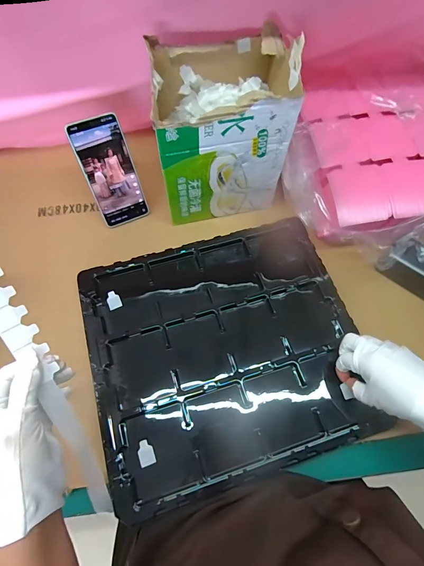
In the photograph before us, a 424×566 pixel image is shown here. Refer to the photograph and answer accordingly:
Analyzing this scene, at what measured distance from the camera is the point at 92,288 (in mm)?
487

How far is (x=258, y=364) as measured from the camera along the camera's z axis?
45.1cm

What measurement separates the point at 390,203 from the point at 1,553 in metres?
0.585

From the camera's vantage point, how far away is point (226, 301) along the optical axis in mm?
491

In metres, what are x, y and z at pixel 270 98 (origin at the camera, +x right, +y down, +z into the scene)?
(0.070, -0.218, 0.377)

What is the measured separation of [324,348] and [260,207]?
0.267 m

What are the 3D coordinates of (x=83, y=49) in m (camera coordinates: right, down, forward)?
(-0.209, -0.378, 0.517)

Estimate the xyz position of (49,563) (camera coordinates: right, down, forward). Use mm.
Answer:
(-136, 235, 268)

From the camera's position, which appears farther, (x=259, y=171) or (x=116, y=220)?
(x=116, y=220)

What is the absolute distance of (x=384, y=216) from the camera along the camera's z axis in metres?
0.465

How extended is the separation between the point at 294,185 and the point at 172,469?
45.7cm

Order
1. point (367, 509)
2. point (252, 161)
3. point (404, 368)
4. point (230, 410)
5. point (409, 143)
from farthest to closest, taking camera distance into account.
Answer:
1. point (409, 143)
2. point (252, 161)
3. point (230, 410)
4. point (404, 368)
5. point (367, 509)

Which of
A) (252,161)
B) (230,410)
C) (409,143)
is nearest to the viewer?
(230,410)

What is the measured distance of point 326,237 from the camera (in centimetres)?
53.5

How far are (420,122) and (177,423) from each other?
23.75 inches

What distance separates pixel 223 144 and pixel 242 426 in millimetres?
368

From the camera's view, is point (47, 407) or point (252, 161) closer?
point (47, 407)

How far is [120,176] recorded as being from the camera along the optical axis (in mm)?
520

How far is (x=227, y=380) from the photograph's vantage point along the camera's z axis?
0.438 meters

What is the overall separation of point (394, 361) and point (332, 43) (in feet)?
1.748

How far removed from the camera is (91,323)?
46.5 cm

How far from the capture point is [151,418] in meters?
0.413

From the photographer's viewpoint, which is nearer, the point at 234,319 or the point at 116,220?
the point at 234,319
